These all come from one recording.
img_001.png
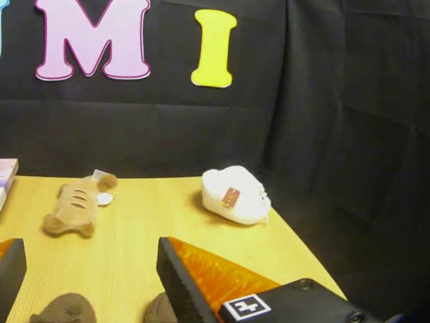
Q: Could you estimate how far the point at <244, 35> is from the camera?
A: Relative to the camera, the point at <244, 35> sits at a depth of 90.5 centimeters.
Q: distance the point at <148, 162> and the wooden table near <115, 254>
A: The wooden table near <115, 254> lies at a distance from the point at <148, 162> of about 48.6 centimeters.
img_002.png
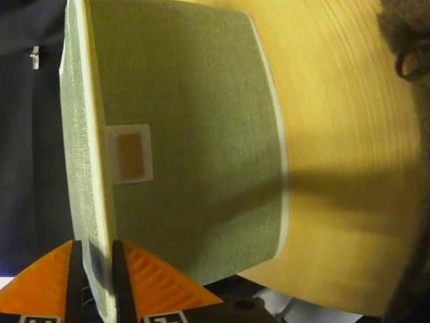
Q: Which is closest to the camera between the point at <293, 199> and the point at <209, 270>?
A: From the camera's viewpoint, the closer of the point at <293, 199> and the point at <209, 270> is the point at <209, 270>.
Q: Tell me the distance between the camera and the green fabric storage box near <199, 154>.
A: From where the picture was taken, the green fabric storage box near <199, 154> is about 19.3 centimeters away.
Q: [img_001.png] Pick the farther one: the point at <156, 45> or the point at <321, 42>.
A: Measured from the camera, the farther of the point at <156, 45> and the point at <321, 42> is the point at <321, 42>.
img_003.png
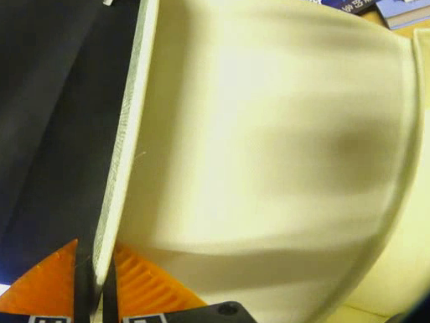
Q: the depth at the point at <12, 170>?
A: Judging by eye, the point at <12, 170> is 55.0 centimeters from the camera.
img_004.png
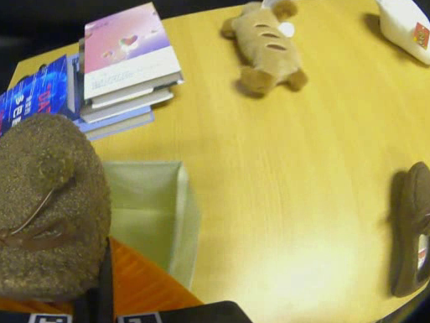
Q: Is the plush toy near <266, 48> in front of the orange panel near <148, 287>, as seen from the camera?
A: Nope
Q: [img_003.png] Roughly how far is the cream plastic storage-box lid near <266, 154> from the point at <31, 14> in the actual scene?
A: The cream plastic storage-box lid near <266, 154> and the point at <31, 14> are 73.6 centimeters apart.
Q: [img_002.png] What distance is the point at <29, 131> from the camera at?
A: The point at <29, 131> has a depth from the camera of 84.7 centimeters.
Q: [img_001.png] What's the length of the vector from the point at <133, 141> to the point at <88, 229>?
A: Measured point to point, the point at <133, 141> and the point at <88, 229> are 43.5 centimeters apart.
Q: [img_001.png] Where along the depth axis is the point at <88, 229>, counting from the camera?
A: From where the picture was taken, the point at <88, 229> is about 53.0 centimeters away.
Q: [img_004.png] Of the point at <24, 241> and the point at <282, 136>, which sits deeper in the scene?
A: Of the point at <24, 241> and the point at <282, 136>, the more distant from the viewpoint is the point at <282, 136>.
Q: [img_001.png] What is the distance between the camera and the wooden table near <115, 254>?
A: The wooden table near <115, 254> has a depth from the camera of 51.2 centimeters.
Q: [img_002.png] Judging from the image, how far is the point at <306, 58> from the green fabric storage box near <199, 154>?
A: The green fabric storage box near <199, 154> lies at a distance from the point at <306, 58> of about 13.3 centimeters.
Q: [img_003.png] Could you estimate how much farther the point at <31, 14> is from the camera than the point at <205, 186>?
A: Measured from the camera, the point at <31, 14> sits behind the point at <205, 186> by 34.2 centimeters.
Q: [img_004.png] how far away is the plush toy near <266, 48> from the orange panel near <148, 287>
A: The distance from the orange panel near <148, 287> to the plush toy near <266, 48> is 44.2 centimeters.
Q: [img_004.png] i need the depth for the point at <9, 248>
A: Along the camera's viewing axis, the point at <9, 248> is 8.7 centimeters out.
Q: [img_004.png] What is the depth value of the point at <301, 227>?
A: The depth of the point at <301, 227> is 36.5 centimeters.
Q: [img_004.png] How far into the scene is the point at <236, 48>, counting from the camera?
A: Looking through the camera, the point at <236, 48> is about 52.7 centimeters away.
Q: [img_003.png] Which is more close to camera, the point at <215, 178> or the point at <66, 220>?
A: Between the point at <66, 220> and the point at <215, 178>, the nearer to the camera turns out to be the point at <215, 178>.
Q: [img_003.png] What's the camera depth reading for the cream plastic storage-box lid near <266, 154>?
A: The cream plastic storage-box lid near <266, 154> appears at a camera distance of 17.5 centimeters.
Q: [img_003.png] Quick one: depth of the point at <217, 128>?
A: The photo places the point at <217, 128> at a depth of 16.1 centimeters.
